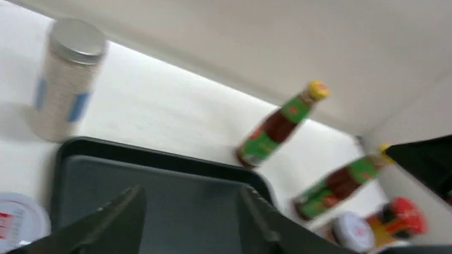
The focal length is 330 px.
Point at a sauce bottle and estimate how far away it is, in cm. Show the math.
Pixel: (274, 131)
Opposite edges: (272, 113), (291, 132)
Apparent size = sqrt((291 - 272)**2 + (132 - 113)**2) = 27 px
Real size ~ 4.3 cm
Depth = focal length * real size / apparent size = 330 * 4.3 / 27 = 52.6 cm
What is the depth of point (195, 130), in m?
0.583
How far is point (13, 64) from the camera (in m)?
0.464
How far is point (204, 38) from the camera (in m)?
0.662
